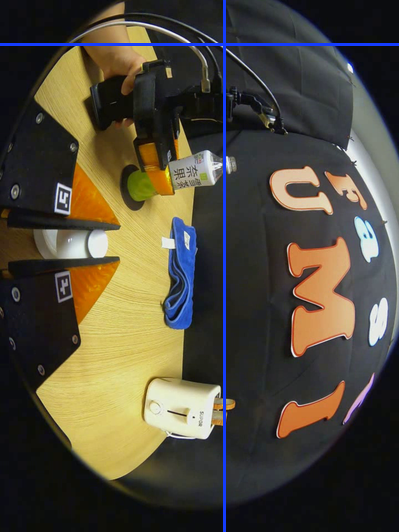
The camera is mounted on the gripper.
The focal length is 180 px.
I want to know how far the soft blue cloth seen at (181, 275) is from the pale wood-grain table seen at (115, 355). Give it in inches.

11.1

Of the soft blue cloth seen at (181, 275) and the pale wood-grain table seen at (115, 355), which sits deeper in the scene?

soft blue cloth

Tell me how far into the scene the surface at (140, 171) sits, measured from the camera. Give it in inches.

10.3

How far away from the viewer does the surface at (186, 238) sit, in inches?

21.3

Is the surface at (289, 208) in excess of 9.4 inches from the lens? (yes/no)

yes

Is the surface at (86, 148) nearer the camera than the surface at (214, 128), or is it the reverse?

surface at (86, 148)

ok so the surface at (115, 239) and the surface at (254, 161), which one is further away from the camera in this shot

surface at (254, 161)

